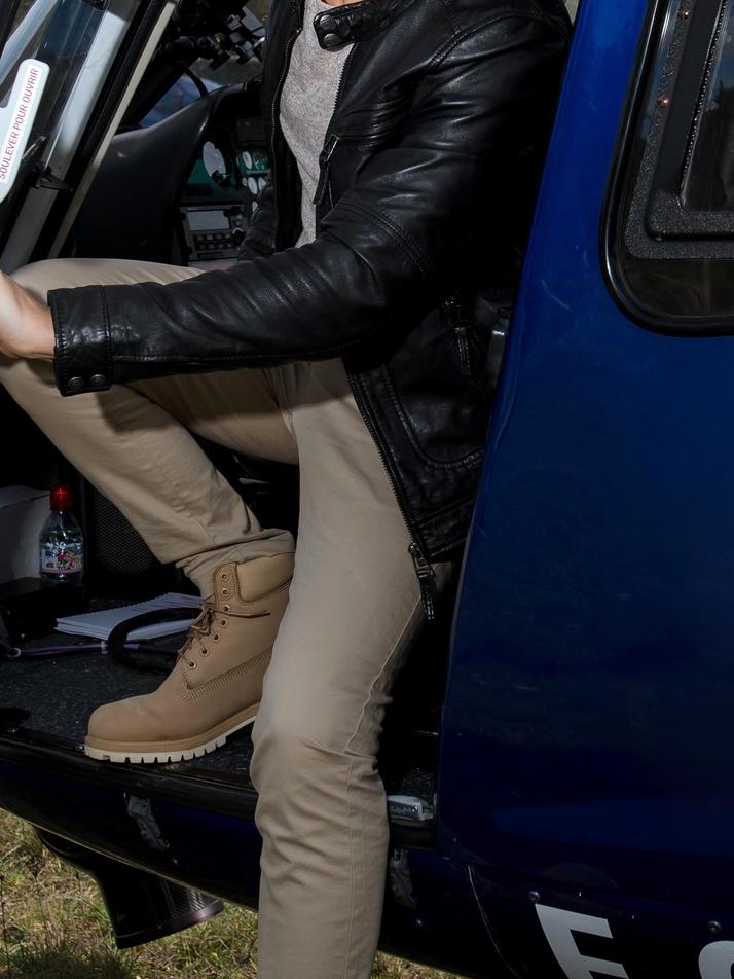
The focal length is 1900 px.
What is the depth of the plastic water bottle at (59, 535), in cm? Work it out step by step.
Edge pixels: (61, 486), (61, 584)
Physical span ≈ 16.8 cm
Span in pixels = 584 − 486 = 98 px
Distance = focal length × physical span ÷ span in pixels = 1900 × 16.8 ÷ 98 = 325.7 cm
